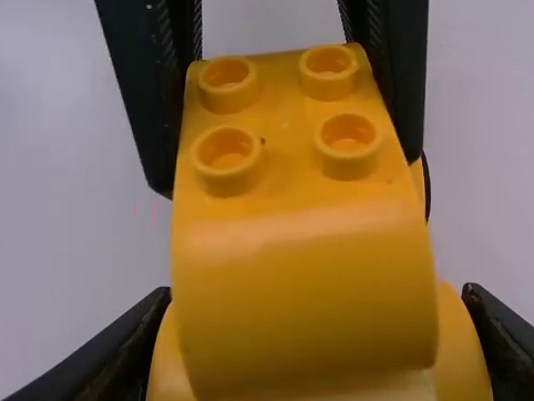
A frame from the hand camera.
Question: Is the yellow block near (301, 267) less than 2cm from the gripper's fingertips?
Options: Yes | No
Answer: No

